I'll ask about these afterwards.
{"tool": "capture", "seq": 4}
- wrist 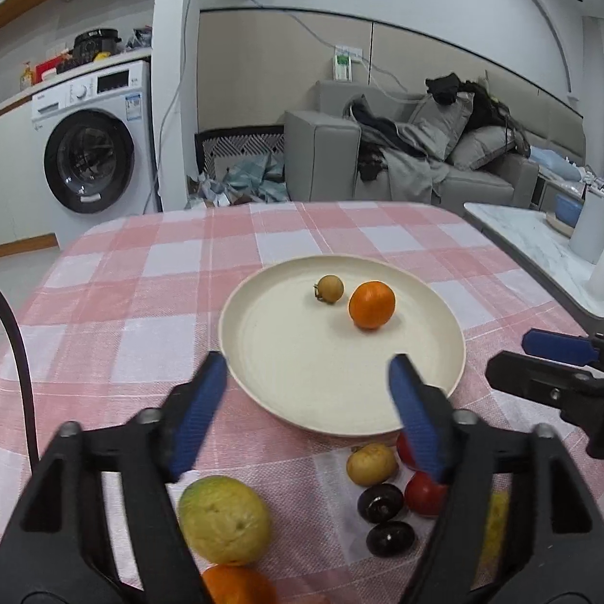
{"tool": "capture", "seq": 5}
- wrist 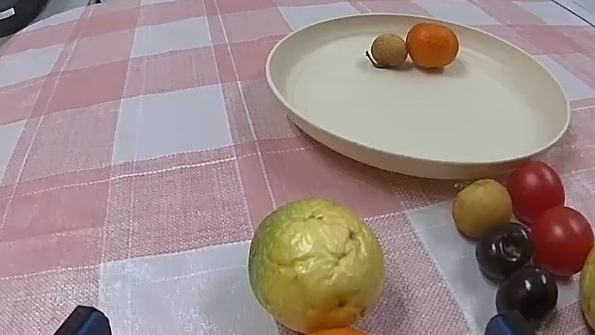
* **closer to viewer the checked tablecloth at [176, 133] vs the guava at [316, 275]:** The guava.
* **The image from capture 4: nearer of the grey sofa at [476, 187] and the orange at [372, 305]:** The orange.
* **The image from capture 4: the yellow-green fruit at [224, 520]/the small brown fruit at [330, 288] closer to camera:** The yellow-green fruit.
